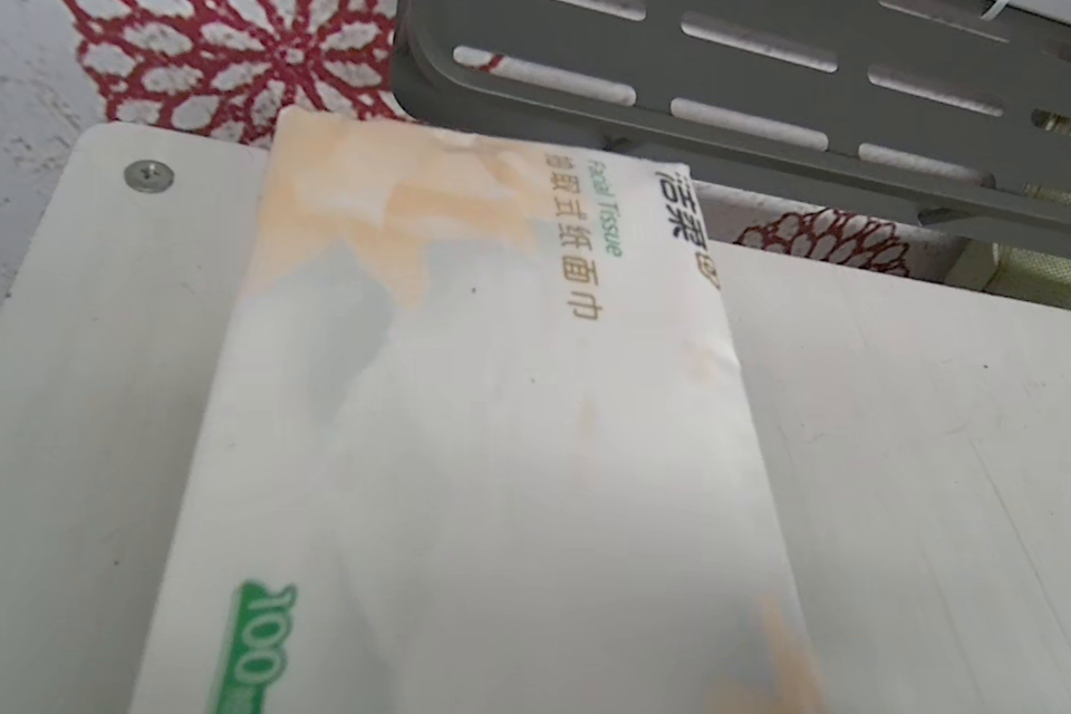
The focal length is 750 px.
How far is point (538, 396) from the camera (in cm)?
10.9
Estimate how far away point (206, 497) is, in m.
0.091
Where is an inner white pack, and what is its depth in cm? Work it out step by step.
Position in the image: (473, 661)
Opposite edges: (169, 559), (810, 654)
Apparent size = √((810 − 169)² + (654 − 559)²) = 648 px
Actual size ≈ 7.7 cm
Depth = focal length × actual size / apparent size = 750 × 7.7 / 648 = 8.9 cm
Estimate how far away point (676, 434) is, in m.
0.110
